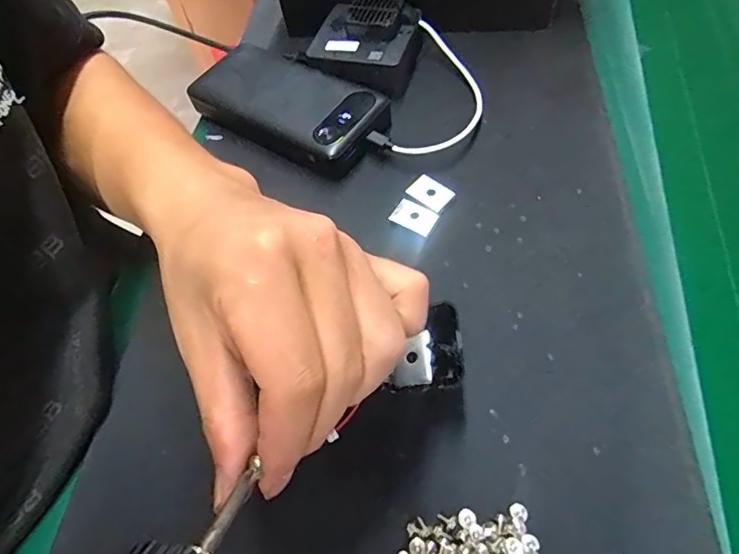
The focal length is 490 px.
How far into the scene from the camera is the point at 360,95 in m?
0.348

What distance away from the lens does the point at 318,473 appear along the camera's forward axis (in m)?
0.242

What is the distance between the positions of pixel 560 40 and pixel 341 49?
182 millimetres

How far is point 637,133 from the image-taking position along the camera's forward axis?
34.0cm

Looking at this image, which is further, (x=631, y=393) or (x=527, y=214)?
(x=527, y=214)

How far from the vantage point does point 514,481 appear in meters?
0.236

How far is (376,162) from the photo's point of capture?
0.348m

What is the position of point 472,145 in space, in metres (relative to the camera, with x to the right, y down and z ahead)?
(0.075, -0.097, 0.350)

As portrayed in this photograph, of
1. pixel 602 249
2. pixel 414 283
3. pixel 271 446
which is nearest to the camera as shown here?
pixel 271 446

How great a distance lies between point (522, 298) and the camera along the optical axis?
11.13 inches

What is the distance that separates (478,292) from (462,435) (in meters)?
0.082

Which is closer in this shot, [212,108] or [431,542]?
[431,542]

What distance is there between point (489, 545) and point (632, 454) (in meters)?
0.081

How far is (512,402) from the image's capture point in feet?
0.840

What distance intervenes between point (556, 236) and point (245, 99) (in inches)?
9.68

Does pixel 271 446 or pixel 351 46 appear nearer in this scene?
pixel 271 446

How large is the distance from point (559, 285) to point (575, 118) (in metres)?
0.138

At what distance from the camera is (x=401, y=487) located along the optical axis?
9.36 inches

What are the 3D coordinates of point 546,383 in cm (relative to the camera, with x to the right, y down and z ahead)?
(9.2, 5.4, 26.0)

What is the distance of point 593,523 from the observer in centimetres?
22.6

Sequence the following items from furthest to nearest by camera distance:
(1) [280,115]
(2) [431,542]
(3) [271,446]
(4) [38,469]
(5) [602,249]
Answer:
1. (1) [280,115]
2. (5) [602,249]
3. (4) [38,469]
4. (2) [431,542]
5. (3) [271,446]

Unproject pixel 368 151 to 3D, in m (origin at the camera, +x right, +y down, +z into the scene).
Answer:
(-0.001, -0.093, 0.350)

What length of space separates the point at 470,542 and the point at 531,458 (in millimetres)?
48
